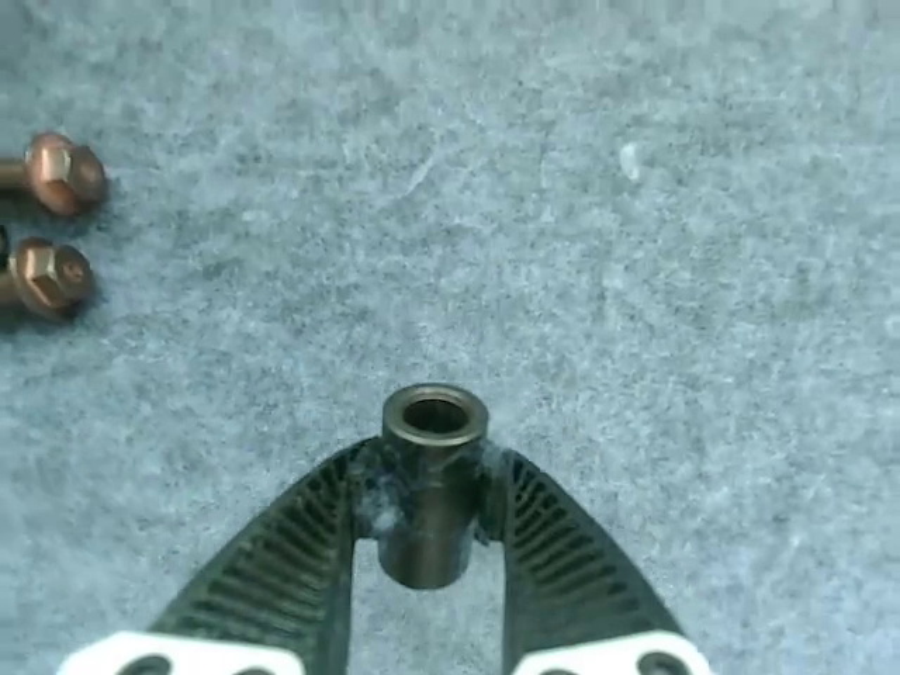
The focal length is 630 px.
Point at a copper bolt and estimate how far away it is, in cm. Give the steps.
Location: (61, 172)
Edges: (41, 203), (69, 139)
Apparent size = √((69 - 41)² + (203 - 139)²) = 70 px
Actual size ≈ 1.8 cm
Distance = focal length · actual size / apparent size = 630 · 1.8 / 70 = 16.2 cm
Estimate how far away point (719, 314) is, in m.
0.162
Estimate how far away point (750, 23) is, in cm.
16.0
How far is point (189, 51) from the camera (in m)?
0.167
